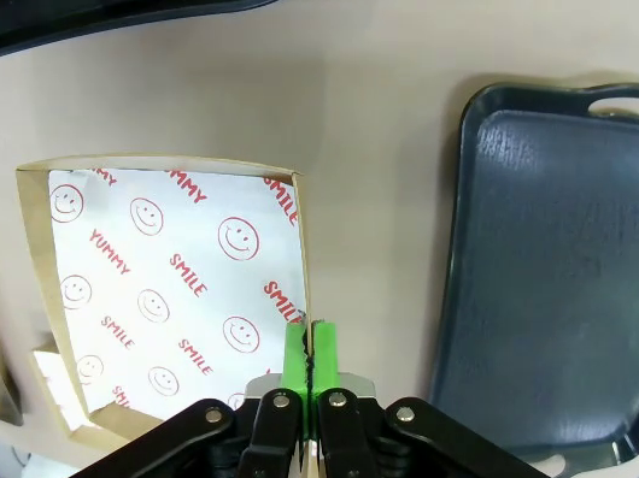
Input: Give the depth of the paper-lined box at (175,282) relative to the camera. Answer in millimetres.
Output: 159 mm
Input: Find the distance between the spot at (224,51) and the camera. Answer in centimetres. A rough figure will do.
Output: 27 cm
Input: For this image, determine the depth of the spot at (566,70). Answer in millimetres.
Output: 248 mm
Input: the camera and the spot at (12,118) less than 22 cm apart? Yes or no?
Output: no
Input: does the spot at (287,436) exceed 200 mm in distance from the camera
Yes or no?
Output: no
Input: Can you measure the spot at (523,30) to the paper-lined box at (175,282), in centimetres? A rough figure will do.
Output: 26 cm
